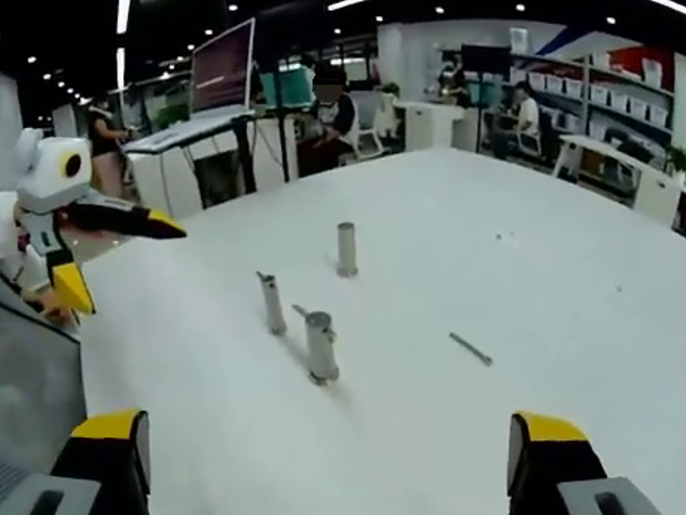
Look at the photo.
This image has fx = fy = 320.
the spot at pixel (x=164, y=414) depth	0.211 m
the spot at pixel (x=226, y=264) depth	0.423 m
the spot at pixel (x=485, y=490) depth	0.155 m
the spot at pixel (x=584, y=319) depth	0.292 m
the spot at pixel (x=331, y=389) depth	0.242 m
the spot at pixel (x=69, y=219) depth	0.232 m
